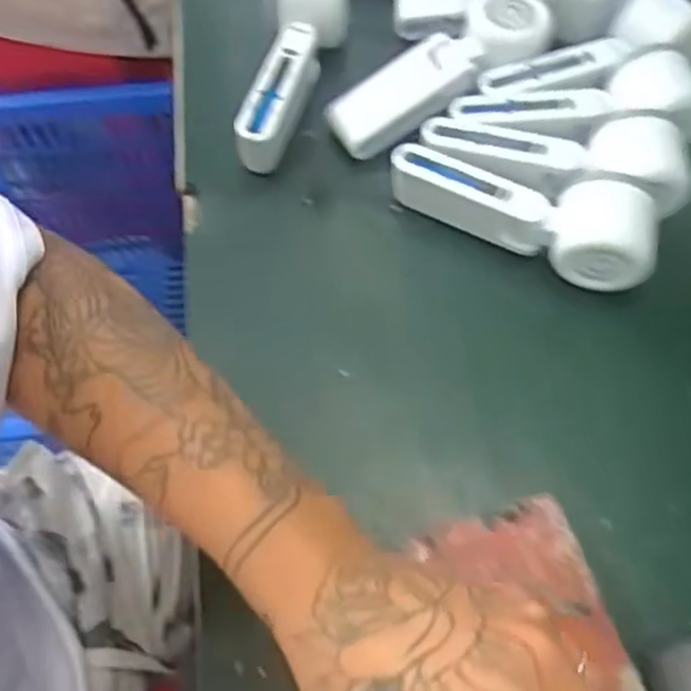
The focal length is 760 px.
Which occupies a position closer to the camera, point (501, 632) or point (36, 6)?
point (501, 632)

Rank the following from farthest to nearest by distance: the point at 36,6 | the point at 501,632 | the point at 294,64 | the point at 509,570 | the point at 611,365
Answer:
the point at 36,6 → the point at 294,64 → the point at 611,365 → the point at 509,570 → the point at 501,632

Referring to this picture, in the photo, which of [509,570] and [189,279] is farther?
[189,279]

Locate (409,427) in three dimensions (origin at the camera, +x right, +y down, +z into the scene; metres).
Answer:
(0.040, 0.051, 0.476)

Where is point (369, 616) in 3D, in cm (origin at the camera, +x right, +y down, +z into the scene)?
(0.9, 9.7, 27.2)

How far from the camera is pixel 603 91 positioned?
498mm

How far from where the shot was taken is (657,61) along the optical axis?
0.49 meters

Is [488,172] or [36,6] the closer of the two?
[488,172]

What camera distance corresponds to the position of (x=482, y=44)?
1.680 ft

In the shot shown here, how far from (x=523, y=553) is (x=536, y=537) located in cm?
1.0

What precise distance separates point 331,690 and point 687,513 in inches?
10.13

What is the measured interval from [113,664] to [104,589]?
0.176 ft

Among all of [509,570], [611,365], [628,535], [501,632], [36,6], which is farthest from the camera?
[36,6]

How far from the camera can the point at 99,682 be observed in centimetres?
51.3

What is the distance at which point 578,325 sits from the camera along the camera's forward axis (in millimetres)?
480

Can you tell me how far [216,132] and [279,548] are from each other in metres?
0.49

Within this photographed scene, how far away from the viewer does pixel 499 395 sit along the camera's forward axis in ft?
1.55

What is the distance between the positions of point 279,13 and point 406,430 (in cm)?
33.6

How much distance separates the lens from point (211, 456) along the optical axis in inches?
12.10

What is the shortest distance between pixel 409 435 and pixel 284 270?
139 mm

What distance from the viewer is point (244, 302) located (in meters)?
0.51

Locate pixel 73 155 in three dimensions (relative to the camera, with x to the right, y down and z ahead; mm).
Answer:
(-380, -265, 1071)

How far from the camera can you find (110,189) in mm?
1106
